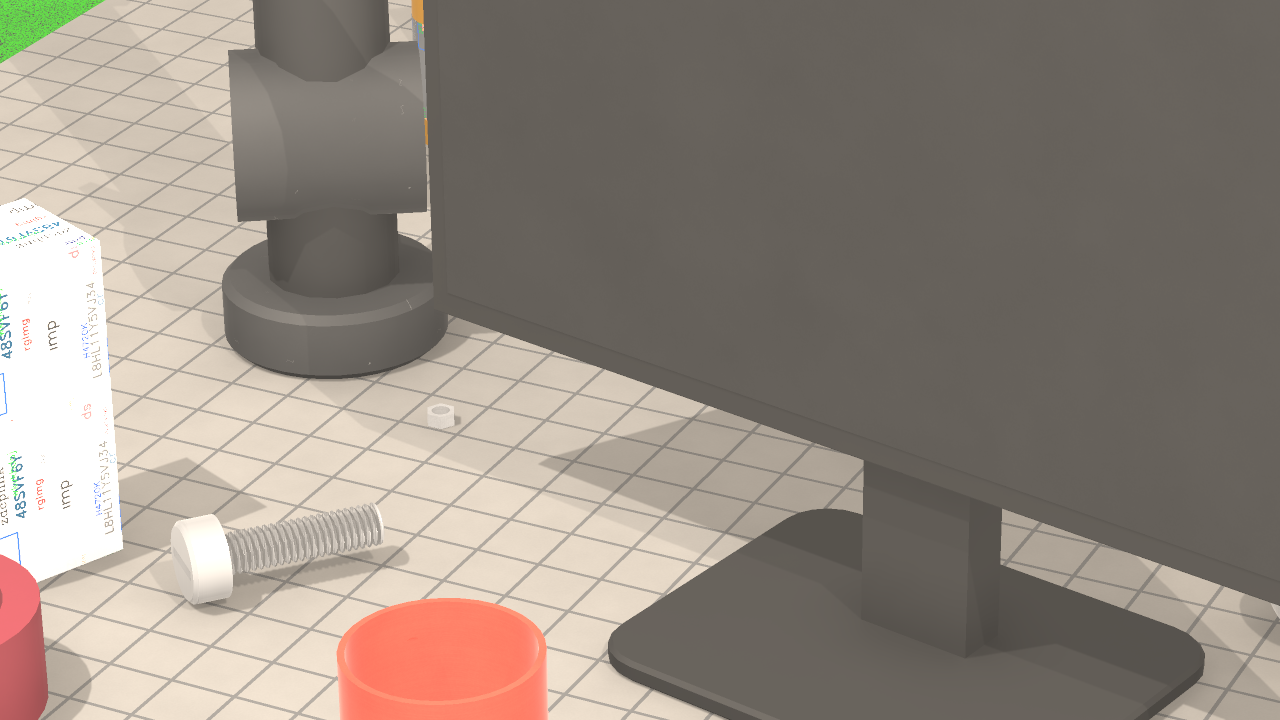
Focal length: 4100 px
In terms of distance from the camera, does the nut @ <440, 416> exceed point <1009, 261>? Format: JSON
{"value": true}
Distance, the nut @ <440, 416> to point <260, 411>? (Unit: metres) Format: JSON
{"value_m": 0.09}
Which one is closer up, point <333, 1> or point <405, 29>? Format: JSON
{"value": "point <333, 1>"}
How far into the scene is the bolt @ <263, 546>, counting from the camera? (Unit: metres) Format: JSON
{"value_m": 1.83}
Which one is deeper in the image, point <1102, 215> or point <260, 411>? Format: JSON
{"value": "point <260, 411>"}
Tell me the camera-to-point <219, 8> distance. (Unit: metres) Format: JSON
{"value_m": 2.47}
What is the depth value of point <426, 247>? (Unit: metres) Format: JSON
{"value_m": 2.08}
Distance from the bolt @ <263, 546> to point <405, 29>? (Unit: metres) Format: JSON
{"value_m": 0.67}
